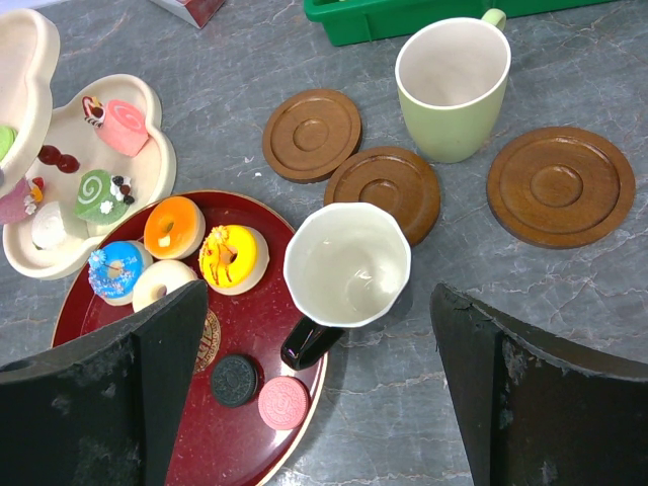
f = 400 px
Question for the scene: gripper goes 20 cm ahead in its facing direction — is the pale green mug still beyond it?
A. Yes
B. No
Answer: A
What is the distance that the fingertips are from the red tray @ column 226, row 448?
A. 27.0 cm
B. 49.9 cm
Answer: A
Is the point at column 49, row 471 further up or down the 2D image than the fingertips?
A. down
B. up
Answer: A
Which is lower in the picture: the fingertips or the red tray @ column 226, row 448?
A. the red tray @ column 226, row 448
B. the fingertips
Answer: A
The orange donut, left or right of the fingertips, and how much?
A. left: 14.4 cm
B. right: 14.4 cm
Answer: A
